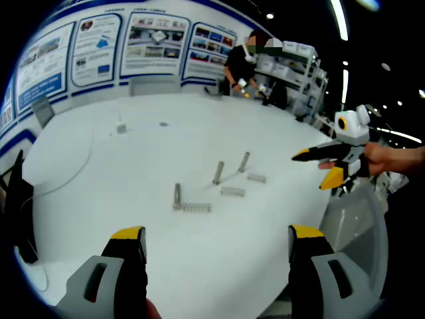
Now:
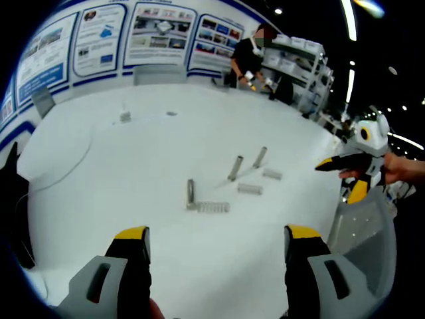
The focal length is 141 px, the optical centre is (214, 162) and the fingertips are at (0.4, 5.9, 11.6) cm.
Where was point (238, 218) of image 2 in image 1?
[221, 219]
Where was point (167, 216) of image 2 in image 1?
[156, 216]
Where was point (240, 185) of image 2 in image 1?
[223, 188]
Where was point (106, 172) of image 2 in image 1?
[104, 178]
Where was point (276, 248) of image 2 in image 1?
[257, 247]
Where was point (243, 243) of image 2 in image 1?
[224, 240]
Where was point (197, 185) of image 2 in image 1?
[184, 188]
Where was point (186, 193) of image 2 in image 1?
[174, 196]
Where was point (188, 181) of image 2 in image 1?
[176, 185]
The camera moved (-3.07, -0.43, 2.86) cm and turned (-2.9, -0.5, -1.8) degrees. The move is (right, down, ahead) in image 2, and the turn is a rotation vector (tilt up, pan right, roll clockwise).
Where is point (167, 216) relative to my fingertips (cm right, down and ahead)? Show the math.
In image 1: (156, 216)
Lens distortion: too large to triangulate
Depth ≈ 19.6 cm
Right of the camera ≈ -7.3 cm
Down from the camera ≈ 8.3 cm
From the fingertips = (right, down, depth) - fingertips = (-7.3, 8.3, 19.6) - (0.4, 5.9, 11.6) = (-7.7, 2.4, 8.0) cm
Is that point where the fingertips would close? no
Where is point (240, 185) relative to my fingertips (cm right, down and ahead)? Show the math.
In image 1: (223, 188)
Lens distortion: small
With the camera's turn undone = (223, 188) rotated by (2.9, 0.5, 1.8) degrees = (223, 181)
Disparity in x = 223 - 240 = -17 px
Pixels from centre = 223 - 214 = 9 px
Depth = (focal length · move right - pixels from centre · move ahead) / disparity = (141 · (-3.07) - 9 · 2.86) / (-17) = (-432.87 - 25.74) / (-17) = -458.61 / (-17) = 27.0 cm
Right of the camera = (x - centre x) · depth / focal length = (240 - 214) · 27.0 / 141 = 5.0 cm
Down from the camera = (y - centre y) · depth / focal length = (185 - 162) · 27.0 / 141 = 4.4 cm
From the fingertips = (right, down, depth) - fingertips = (5.0, 4.4, 27.0) - (0.4, 5.9, 11.6) = (4.6, -1.5, 15.4) cm
Is that point where the fingertips would close? no
